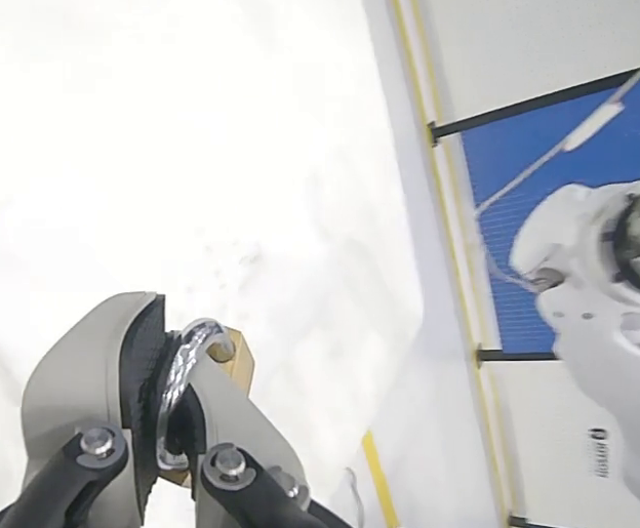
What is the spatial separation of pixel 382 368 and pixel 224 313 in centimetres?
31.0

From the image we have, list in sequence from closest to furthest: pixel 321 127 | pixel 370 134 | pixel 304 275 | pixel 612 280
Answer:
1. pixel 612 280
2. pixel 304 275
3. pixel 321 127
4. pixel 370 134

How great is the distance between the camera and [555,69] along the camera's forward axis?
2.995 meters

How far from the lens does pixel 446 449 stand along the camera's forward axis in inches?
125.44

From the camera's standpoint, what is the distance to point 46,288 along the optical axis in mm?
210

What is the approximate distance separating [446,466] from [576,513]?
1550 millimetres

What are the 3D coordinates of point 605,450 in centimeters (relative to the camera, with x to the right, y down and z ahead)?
(189.7, 125.8, 366.6)

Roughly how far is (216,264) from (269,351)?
8.8 centimetres

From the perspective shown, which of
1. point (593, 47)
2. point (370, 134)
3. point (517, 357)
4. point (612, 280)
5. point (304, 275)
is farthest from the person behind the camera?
point (517, 357)

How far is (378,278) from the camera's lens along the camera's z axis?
59.8 cm

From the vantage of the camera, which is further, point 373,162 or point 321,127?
point 373,162

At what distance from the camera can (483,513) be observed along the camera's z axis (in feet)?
12.303

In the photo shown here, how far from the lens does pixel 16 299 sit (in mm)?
195

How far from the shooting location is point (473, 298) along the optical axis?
3.686 metres

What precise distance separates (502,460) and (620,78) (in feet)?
8.929

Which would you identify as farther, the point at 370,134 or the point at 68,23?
the point at 370,134

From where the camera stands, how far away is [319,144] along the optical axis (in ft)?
1.603

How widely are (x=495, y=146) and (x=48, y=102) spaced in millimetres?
3287

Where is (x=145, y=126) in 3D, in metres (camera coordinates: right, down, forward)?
(-0.100, -0.082, 0.285)

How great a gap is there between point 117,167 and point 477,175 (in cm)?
331.5

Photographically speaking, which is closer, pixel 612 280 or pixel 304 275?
pixel 612 280

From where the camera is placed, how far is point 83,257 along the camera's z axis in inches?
9.13

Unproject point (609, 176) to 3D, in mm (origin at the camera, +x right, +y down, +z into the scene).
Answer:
(1473, -433, 3065)
